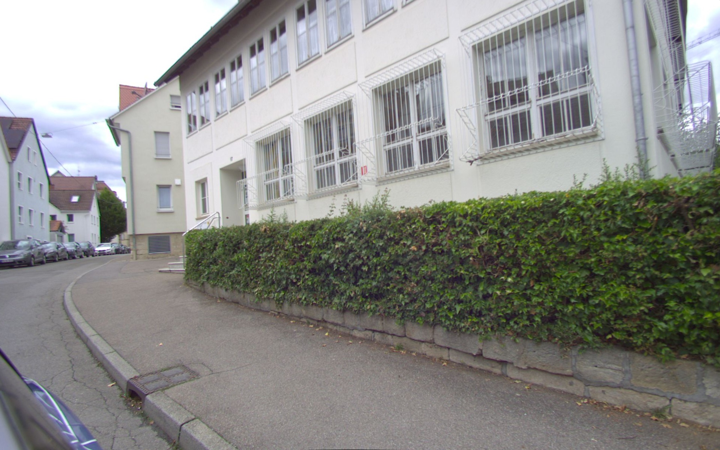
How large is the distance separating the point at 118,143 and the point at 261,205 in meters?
17.3

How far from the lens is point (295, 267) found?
517 cm

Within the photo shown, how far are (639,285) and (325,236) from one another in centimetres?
314

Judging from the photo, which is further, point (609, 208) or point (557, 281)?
point (557, 281)

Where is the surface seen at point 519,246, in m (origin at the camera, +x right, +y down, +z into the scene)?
(1.40, 0.19, 3.17)

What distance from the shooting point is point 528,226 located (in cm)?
304

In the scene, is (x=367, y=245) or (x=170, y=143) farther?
(x=170, y=143)

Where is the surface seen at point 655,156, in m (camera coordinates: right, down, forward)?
(3.90, -0.85, 4.85)

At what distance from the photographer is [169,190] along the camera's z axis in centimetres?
2100

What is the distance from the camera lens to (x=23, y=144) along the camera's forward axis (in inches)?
1239

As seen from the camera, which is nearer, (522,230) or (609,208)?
(609,208)

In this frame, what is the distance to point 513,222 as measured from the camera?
10.3 ft

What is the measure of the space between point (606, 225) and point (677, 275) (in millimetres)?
497

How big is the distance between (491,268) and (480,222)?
0.40m

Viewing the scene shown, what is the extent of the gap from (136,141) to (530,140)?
2056cm

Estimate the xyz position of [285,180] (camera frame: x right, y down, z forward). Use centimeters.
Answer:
(-197, -122, 1075)

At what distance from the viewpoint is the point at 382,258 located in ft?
14.1

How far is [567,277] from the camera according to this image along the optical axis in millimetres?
3030

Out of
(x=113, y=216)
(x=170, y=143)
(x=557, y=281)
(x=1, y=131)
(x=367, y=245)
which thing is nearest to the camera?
(x=557, y=281)

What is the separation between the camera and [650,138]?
4.87 m

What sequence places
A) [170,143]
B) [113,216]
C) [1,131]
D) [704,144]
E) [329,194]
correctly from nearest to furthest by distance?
[704,144] → [329,194] → [170,143] → [1,131] → [113,216]

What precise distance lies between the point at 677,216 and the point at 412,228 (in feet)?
7.09

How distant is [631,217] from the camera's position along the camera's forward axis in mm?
2574
